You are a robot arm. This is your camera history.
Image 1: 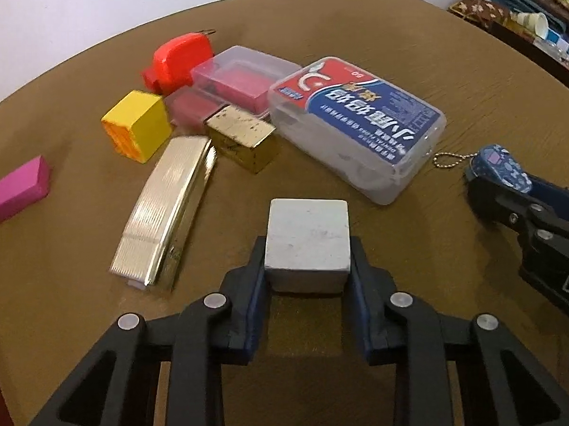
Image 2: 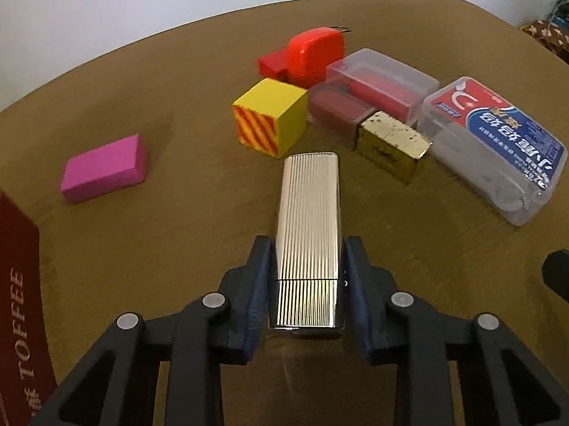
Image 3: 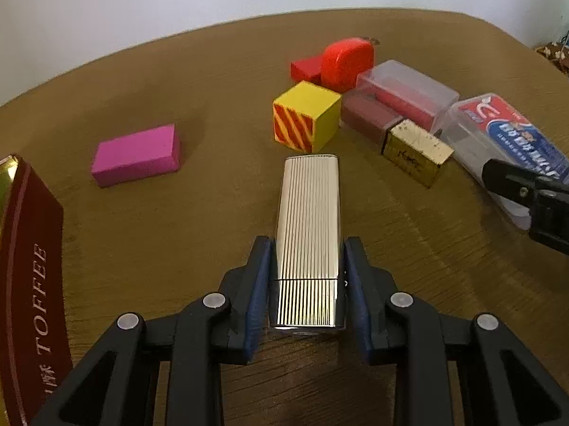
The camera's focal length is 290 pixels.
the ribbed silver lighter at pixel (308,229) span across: 0.025 m
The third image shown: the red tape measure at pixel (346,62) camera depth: 0.185 m
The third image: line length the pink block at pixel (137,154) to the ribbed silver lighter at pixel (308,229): 0.112 m
